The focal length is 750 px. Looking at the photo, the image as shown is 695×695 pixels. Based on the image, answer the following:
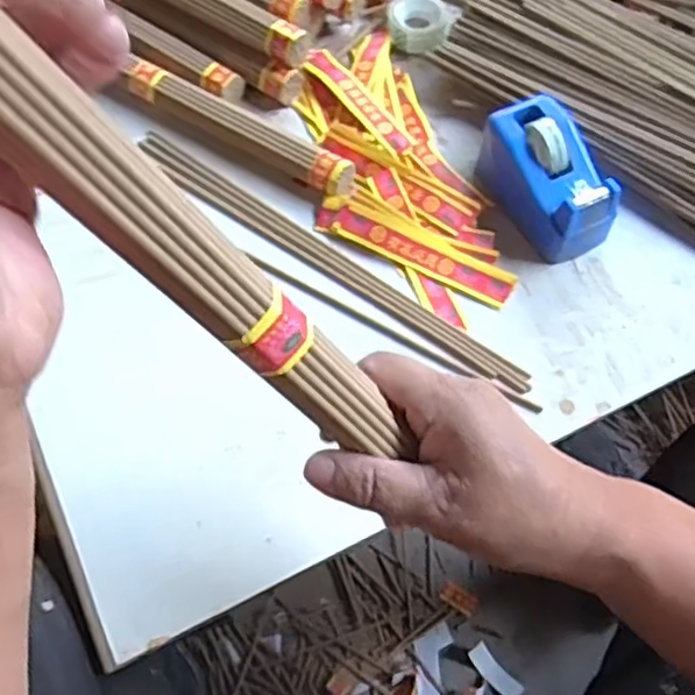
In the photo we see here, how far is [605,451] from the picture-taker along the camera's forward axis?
32.05 inches

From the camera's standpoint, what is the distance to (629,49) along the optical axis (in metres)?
0.539

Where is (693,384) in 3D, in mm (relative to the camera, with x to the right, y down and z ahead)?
(427, 46, 895)

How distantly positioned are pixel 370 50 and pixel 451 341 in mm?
246

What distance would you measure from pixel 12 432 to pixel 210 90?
0.395 metres

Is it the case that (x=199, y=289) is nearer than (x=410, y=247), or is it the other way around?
(x=199, y=289)

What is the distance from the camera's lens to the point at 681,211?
0.494 m

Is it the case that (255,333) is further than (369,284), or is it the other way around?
(369,284)

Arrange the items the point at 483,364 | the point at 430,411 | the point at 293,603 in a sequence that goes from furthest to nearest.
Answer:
the point at 293,603 → the point at 483,364 → the point at 430,411

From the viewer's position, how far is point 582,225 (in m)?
0.467

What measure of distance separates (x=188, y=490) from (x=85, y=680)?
0.106 metres

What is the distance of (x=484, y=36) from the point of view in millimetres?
537

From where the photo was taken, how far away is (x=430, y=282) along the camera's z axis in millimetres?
484

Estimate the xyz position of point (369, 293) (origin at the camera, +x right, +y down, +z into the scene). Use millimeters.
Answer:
(15, -34, 485)

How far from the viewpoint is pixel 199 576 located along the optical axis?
1.341ft

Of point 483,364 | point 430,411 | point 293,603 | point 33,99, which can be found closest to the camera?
point 33,99

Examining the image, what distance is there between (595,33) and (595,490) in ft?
1.308

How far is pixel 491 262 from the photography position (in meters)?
0.484

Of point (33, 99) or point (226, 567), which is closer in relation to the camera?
point (33, 99)

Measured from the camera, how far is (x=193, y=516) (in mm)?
423

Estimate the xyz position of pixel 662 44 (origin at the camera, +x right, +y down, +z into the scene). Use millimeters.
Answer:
(240, -229, 554)

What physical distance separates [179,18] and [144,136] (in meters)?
0.097

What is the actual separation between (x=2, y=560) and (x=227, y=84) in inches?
16.17
